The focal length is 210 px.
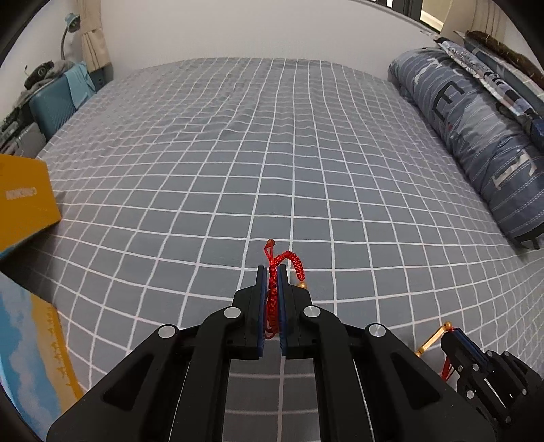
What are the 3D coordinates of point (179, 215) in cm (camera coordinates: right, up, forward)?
(-12.1, 1.0, 25.7)

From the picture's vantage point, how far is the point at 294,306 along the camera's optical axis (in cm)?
7.9

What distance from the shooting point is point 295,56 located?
0.693 m

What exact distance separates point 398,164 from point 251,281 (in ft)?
1.286

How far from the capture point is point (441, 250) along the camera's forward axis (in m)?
0.242

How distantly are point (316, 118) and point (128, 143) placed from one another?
463 mm

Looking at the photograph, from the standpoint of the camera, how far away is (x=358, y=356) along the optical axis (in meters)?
0.058

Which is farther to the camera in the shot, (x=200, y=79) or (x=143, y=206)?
(x=200, y=79)

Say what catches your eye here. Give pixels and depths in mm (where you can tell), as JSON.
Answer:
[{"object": "rolled blue duvet", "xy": [476, 136]}, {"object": "yellow box", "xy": [24, 201]}, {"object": "grey checked bedsheet", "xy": [272, 153], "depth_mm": 359}, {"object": "teal suitcase", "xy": [54, 102]}]

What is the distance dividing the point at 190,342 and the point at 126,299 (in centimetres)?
17.8

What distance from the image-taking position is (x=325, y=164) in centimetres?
35.4

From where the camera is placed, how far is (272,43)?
65.0 cm

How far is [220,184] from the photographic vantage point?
300 millimetres

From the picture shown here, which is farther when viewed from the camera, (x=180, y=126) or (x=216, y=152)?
(x=180, y=126)

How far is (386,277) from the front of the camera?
0.705ft

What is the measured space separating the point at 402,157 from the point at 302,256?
0.372 meters

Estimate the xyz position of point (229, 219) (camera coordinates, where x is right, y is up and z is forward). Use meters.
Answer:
(-0.052, 0.005, 0.259)

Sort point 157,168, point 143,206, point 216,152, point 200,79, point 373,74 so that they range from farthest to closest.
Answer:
point 373,74, point 200,79, point 216,152, point 157,168, point 143,206
